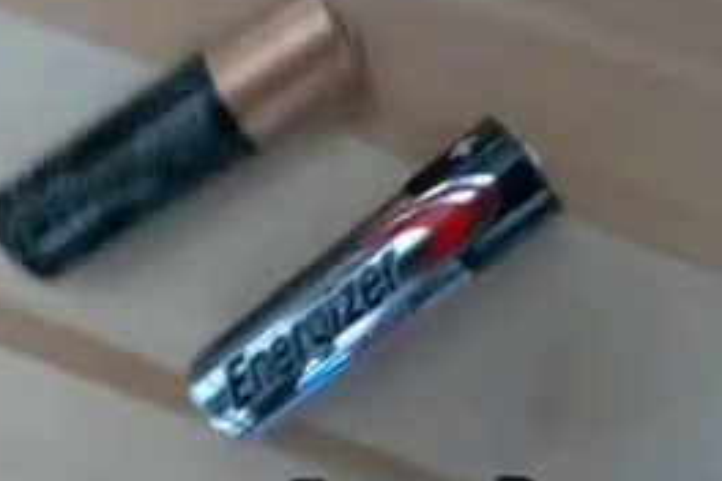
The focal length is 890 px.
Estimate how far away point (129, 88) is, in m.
0.11
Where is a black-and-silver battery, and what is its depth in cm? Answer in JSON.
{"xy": [474, 200], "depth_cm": 10.1}
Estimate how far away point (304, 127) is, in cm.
11.0
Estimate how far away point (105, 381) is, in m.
0.13
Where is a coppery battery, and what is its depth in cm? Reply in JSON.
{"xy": [272, 75], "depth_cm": 10.3}
